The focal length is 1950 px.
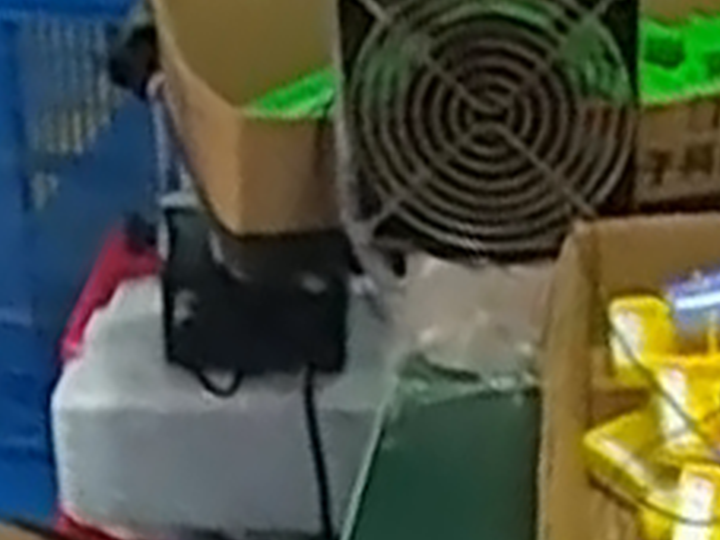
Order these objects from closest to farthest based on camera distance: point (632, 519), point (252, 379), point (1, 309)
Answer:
point (632, 519), point (252, 379), point (1, 309)

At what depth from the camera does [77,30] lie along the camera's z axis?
2.107m

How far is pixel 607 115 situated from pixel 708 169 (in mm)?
160

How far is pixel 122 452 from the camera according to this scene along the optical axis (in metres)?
1.209

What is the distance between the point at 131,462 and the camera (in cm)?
120.8

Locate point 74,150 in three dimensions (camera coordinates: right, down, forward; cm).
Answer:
(-31.7, -13.1, 220.9)

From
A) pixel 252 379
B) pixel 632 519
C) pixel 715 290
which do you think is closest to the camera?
pixel 632 519

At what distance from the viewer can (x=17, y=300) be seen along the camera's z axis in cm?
213.1

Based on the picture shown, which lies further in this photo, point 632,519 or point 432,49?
point 432,49

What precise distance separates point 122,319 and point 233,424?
17.1 cm

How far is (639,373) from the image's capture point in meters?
0.724

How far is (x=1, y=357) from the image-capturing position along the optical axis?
2140 mm

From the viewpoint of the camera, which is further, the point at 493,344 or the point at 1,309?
the point at 1,309

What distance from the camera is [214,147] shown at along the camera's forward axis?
35.02 inches

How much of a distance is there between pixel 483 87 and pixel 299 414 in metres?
0.397

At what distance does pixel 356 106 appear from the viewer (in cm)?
80.6

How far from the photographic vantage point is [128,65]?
4.139ft

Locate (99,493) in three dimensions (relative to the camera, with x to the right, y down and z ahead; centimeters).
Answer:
(-16.3, 14.1, 123.2)

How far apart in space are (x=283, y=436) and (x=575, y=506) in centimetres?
47.1

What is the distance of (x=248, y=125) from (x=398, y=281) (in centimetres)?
10.9

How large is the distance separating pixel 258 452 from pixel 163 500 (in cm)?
8.4

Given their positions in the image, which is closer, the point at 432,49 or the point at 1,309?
the point at 432,49

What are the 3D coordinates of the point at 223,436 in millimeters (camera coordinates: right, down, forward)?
(-82, 100, 1179)
